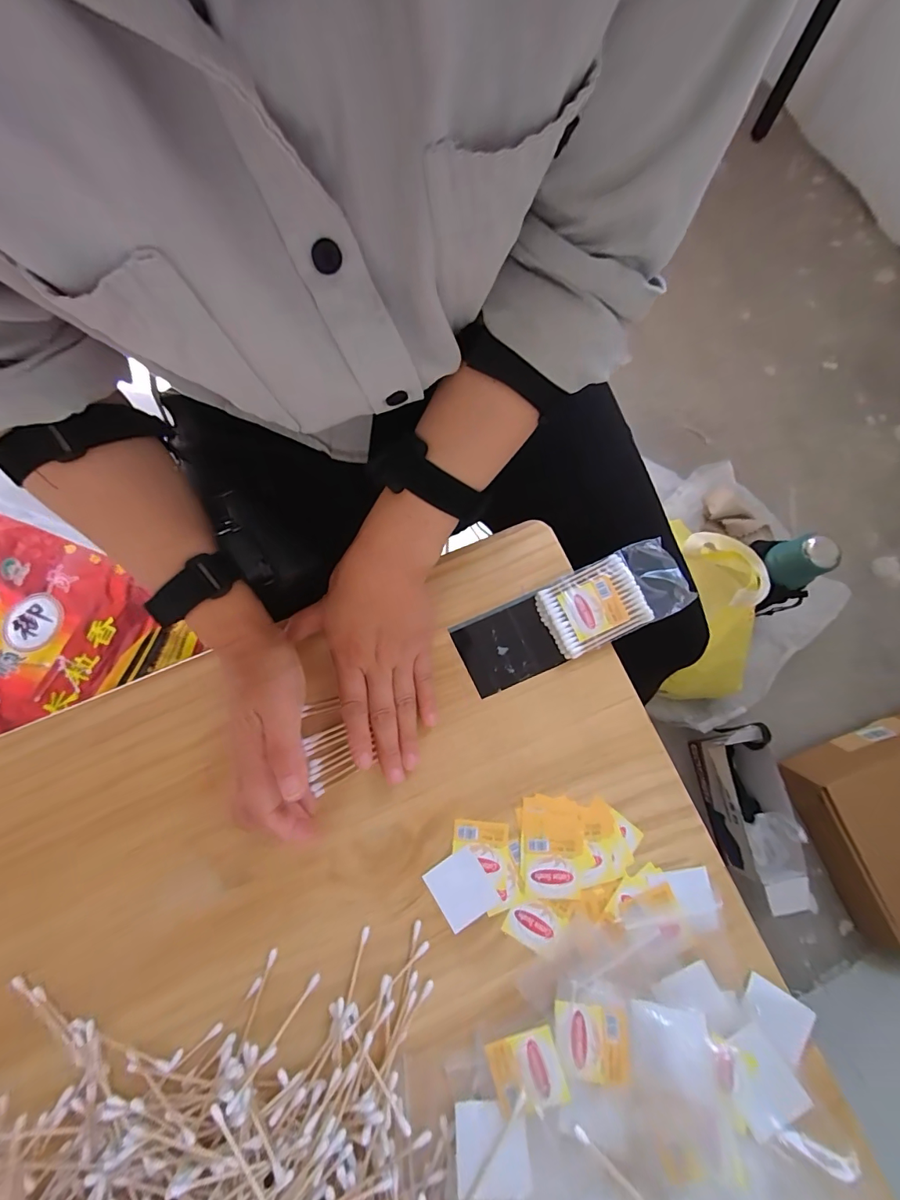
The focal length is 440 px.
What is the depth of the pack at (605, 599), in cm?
34.9
